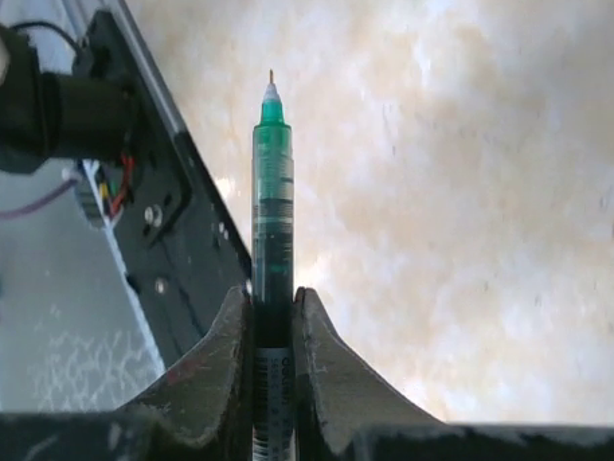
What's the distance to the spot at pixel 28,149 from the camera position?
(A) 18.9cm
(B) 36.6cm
B
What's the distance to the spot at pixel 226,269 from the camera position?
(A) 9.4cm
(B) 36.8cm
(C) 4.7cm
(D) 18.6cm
B
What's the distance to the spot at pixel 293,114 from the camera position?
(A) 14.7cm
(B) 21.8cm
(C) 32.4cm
C
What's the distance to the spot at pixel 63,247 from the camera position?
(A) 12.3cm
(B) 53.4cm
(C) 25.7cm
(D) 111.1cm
B
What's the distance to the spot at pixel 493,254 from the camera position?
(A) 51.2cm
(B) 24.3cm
B
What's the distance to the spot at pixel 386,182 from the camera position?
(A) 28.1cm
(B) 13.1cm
A
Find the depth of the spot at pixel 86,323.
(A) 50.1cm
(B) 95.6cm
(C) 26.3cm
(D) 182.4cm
A
